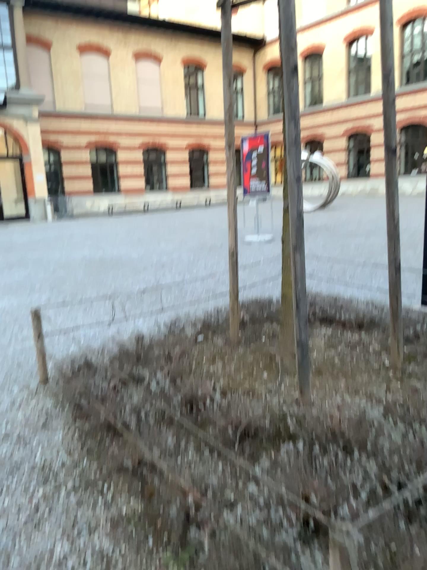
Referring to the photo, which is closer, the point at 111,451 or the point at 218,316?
the point at 111,451

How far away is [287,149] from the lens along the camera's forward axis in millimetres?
2945

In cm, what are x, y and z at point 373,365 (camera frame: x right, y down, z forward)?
(106, 57, 311)

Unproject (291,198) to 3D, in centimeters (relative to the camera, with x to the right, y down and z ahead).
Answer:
(50, -51, 299)

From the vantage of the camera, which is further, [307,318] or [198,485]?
[307,318]

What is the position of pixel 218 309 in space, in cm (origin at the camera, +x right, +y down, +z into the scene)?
(5, 27, 412)

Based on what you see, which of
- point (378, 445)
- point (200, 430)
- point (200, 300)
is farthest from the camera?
point (200, 300)

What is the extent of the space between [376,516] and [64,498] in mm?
1420

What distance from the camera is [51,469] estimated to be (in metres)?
2.49

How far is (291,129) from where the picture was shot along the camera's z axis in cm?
289

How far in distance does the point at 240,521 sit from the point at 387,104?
2.29 meters

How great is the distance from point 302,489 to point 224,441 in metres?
0.64

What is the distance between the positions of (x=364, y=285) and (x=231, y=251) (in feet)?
5.61

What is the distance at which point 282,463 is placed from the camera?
2.09 meters

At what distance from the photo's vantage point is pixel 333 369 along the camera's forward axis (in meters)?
3.10

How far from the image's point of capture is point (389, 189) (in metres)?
2.82

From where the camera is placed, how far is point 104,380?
9.91 feet

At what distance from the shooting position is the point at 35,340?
3574 mm

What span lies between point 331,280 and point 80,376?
9.30ft

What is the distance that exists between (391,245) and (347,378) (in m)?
0.86

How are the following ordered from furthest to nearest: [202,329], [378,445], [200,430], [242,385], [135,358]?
1. [202,329]
2. [135,358]
3. [242,385]
4. [200,430]
5. [378,445]

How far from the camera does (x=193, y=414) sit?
2.70 meters
